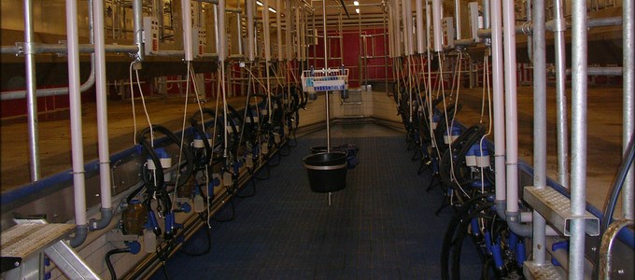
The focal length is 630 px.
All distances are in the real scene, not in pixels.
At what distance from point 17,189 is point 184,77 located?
711 centimetres

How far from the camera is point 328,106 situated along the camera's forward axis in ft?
17.1

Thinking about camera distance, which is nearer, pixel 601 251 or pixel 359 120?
pixel 601 251

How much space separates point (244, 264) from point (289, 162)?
13.4ft

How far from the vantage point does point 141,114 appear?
583 cm

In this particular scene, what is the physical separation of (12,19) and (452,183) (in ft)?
10.0

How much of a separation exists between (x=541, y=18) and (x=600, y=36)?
1238mm

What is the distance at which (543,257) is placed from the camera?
6.43 feet

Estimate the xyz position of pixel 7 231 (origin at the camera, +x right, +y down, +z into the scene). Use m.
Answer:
(-0.95, 0.28, 1.94)

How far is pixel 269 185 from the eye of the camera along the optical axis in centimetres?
672

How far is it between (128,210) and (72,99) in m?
1.25

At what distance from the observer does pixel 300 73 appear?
962cm

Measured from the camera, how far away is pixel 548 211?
1618mm

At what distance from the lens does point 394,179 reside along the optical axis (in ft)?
22.1

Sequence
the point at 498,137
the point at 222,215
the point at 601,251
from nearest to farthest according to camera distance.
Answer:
1. the point at 601,251
2. the point at 498,137
3. the point at 222,215

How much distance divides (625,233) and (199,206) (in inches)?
137

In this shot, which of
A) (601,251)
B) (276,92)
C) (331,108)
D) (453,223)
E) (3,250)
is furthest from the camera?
(331,108)

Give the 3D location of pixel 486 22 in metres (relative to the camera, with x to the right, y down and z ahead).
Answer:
(0.79, -0.55, 2.96)

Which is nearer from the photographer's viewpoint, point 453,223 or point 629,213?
point 629,213

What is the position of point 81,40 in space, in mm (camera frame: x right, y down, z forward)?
(-1430, -603, 3830)

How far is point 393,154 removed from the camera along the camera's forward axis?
27.7ft

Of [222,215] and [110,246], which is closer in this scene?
[110,246]

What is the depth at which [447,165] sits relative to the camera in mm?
3678
